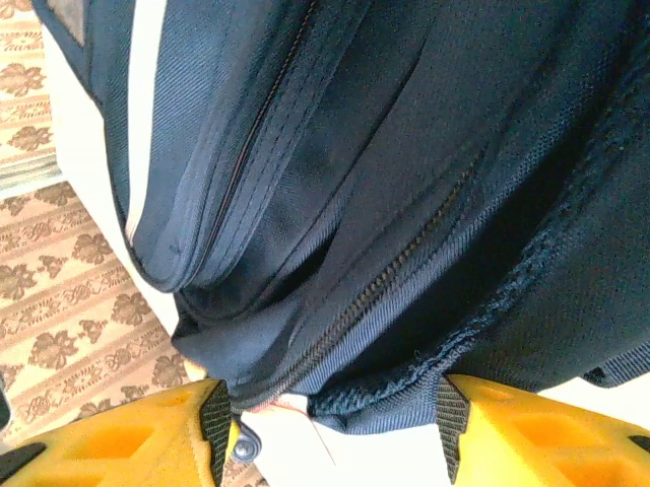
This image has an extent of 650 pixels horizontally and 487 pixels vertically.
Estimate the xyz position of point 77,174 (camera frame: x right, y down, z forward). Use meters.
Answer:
(-0.427, -0.118, 0.669)

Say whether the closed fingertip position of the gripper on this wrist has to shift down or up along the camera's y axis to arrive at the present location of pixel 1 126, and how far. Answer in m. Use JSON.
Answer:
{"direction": "up", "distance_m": 0.229}

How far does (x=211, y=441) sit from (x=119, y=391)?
2.404 ft

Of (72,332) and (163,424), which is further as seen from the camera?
(72,332)

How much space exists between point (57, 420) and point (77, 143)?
0.444 meters

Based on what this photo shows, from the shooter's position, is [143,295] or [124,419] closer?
[124,419]

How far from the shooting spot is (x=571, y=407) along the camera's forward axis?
0.236ft

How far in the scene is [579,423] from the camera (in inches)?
2.62

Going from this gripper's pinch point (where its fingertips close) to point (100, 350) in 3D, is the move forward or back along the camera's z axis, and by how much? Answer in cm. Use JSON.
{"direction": "forward", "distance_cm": 60.9}

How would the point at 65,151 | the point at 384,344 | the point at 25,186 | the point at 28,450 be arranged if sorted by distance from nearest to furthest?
the point at 28,450 → the point at 384,344 → the point at 65,151 → the point at 25,186

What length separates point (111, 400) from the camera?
2.228ft

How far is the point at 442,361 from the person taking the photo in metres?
0.092

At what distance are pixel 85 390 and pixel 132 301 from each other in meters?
0.170

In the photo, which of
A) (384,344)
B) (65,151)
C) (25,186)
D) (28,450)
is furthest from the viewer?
(25,186)

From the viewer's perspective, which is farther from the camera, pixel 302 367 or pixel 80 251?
pixel 80 251

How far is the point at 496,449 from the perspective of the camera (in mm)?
64

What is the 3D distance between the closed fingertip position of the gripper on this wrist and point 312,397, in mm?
22

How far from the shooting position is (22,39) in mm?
544

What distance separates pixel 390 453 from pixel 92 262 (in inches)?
26.20

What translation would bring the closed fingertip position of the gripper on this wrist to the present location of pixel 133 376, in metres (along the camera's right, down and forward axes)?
(-0.352, 0.206, 0.617)

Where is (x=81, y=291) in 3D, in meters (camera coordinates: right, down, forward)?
(-0.456, 0.090, 0.728)

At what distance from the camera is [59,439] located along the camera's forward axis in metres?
0.064

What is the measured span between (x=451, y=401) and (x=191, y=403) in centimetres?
5.3

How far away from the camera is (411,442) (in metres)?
0.324

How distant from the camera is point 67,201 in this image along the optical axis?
780 millimetres

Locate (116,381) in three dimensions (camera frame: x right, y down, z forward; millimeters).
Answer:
(-374, 245, 694)

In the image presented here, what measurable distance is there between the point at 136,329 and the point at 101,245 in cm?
18.4
